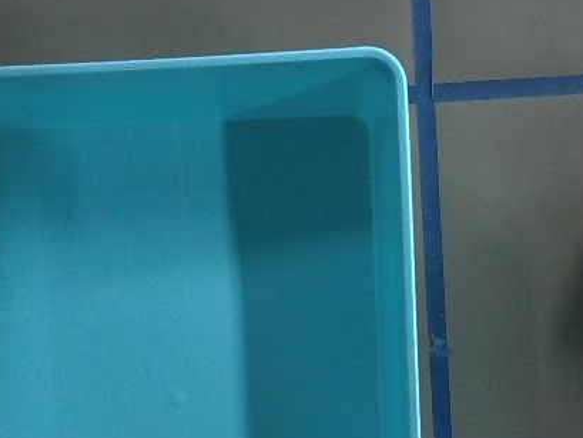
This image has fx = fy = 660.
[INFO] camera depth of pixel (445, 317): 0.355 m
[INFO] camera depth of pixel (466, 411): 0.355 m
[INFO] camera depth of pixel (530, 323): 0.351 m
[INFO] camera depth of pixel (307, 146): 0.359 m
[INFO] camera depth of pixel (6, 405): 0.374 m
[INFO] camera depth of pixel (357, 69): 0.272 m
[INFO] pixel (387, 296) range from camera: 0.332 m
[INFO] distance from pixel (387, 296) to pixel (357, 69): 0.118 m
